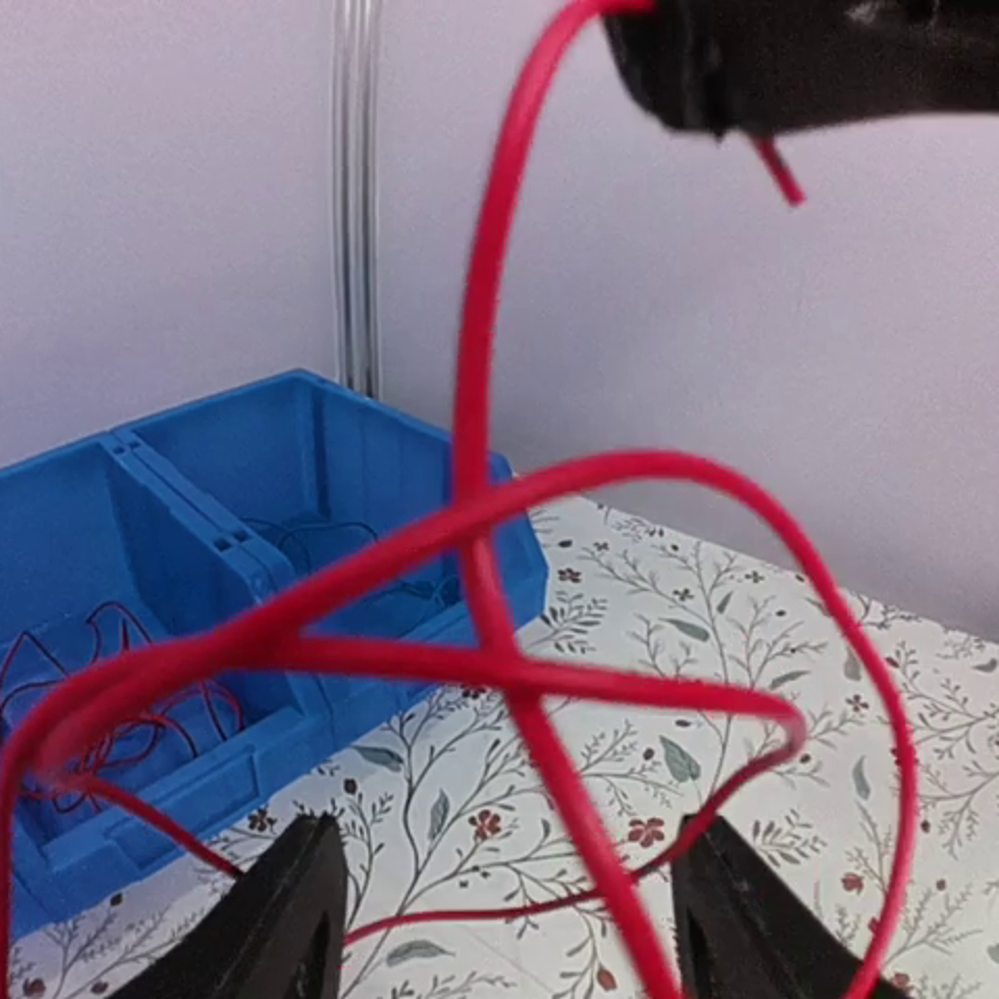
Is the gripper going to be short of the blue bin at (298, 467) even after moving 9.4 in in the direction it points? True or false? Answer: True
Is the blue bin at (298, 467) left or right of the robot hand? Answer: Left
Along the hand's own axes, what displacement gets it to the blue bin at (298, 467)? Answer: Left 6.2 in, then down 4.6 in, then forward 15.9 in
